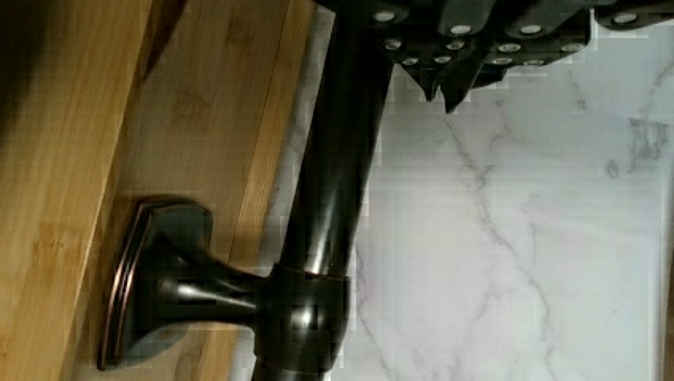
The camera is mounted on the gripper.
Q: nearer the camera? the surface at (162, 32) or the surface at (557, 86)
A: The surface at (162, 32)
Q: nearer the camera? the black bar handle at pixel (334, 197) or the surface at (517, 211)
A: The black bar handle at pixel (334, 197)
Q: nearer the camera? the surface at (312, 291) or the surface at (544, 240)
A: The surface at (312, 291)
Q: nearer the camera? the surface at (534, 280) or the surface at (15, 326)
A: The surface at (15, 326)
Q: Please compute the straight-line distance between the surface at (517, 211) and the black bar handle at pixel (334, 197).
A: 12.1 cm
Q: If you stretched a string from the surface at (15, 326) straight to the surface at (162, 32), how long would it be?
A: 7.5 cm
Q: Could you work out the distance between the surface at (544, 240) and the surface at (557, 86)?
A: 6.9 cm
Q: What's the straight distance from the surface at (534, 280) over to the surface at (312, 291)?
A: 12.9 cm
